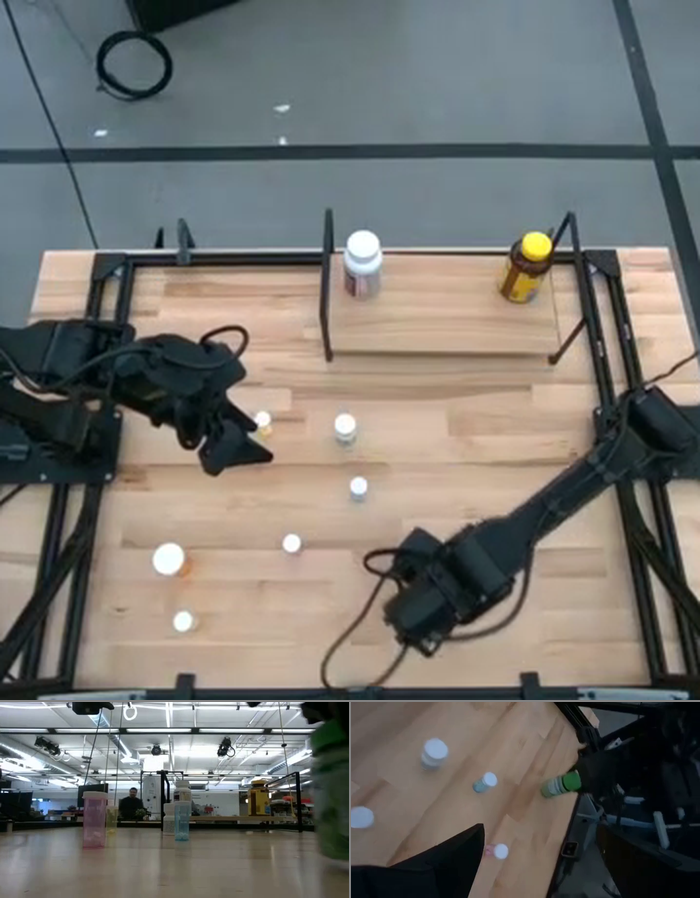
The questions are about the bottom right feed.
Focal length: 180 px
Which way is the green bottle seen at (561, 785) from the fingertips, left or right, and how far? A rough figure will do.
7 cm to the right
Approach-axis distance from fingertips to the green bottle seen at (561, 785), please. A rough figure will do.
around 32 cm
